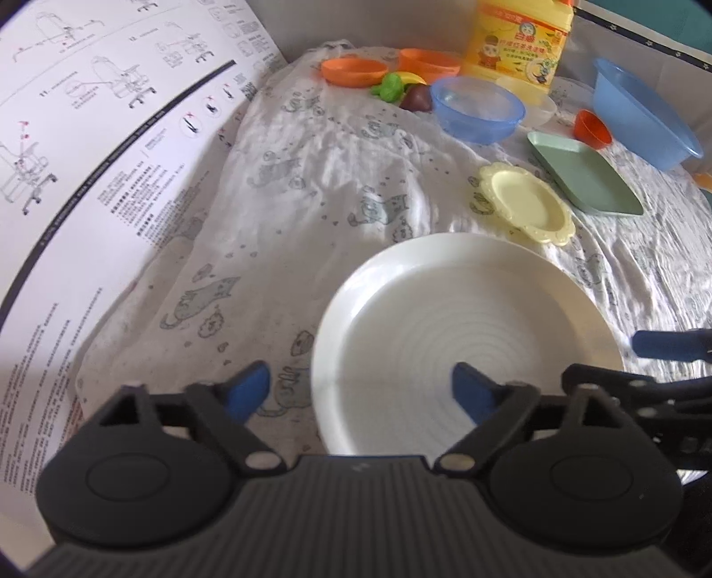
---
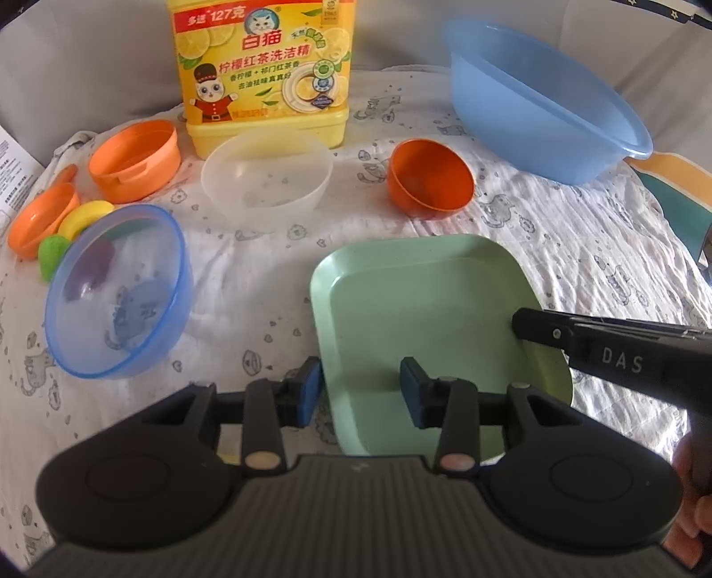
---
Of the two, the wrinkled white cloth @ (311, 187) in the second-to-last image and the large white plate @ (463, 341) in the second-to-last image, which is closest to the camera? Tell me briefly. That would be the large white plate.
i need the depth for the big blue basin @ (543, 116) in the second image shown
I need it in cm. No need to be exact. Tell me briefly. Looks like 22cm.
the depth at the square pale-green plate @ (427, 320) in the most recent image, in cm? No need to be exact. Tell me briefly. About 18cm.
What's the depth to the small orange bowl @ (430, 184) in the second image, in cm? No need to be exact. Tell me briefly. Estimated at 25cm.
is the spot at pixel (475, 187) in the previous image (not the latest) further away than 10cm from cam yes
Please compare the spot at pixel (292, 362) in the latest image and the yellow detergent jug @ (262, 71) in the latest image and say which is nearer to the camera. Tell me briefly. The spot at pixel (292, 362) in the latest image is nearer.
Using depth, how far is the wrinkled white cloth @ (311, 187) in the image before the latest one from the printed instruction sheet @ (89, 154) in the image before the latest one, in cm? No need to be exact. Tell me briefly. ~21cm
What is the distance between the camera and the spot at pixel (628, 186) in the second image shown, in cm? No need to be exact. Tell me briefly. Somewhere near 32cm.
